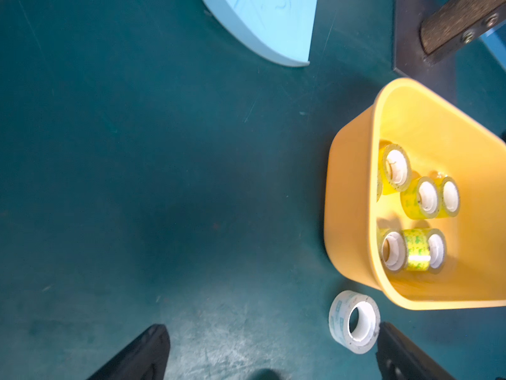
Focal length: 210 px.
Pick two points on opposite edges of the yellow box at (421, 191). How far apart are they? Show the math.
Actual size: about 16.1 cm
Edges: (418, 83), (426, 309)
Size in pixels = sqrt((426 - 418)^2 + (309 - 83)^2) = 226 px
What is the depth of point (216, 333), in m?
0.148
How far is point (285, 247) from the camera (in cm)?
17.6
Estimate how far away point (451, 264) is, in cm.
26.4
